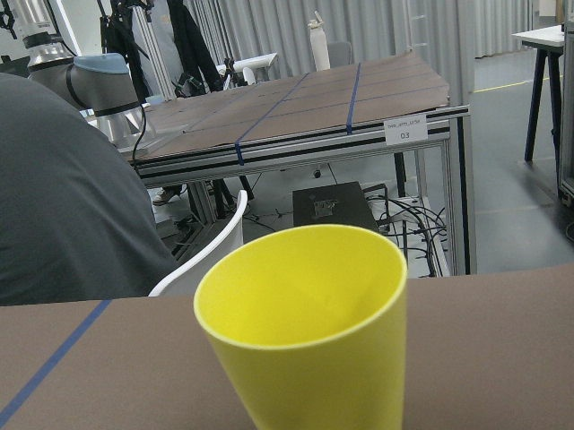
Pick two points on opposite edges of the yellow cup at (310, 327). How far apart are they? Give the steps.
Real span ≈ 7.0 cm
Edge pixels: (203, 327), (404, 327)
Span in pixels = 404 - 203 = 201 px
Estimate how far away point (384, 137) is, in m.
0.843
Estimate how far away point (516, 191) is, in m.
2.226
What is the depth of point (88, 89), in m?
1.045
